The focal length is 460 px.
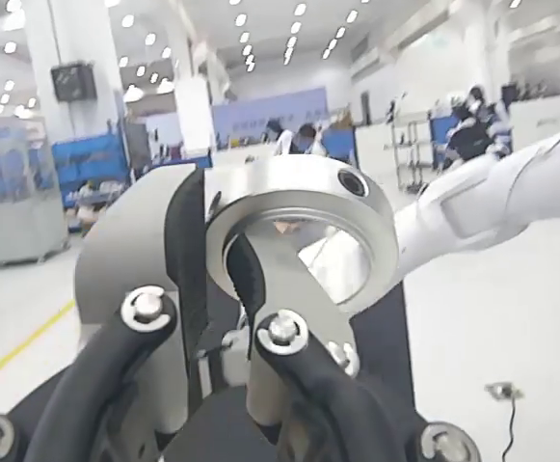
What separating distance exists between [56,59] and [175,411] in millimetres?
5925

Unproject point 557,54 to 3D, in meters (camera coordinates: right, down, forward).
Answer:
(4.057, -2.586, 7.095)

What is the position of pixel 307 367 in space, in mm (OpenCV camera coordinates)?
(5, 24, 83)

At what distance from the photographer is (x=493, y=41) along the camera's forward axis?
7.49 m

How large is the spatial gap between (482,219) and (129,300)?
0.62m

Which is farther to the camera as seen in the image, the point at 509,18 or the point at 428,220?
the point at 509,18

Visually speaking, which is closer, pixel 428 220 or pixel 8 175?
pixel 428 220

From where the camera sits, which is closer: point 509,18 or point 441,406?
point 441,406

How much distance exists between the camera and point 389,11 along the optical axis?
25.533ft

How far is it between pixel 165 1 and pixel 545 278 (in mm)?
6425

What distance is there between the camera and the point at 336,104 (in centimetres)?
745.8

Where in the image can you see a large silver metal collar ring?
(329, 199)

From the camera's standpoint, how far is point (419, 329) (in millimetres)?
2838

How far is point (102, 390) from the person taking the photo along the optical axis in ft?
0.24

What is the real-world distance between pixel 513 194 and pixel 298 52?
25.525ft

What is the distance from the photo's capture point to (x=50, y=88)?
5.16 meters

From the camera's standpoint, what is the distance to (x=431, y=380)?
89.63 inches

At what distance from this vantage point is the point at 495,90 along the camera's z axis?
745.4 cm
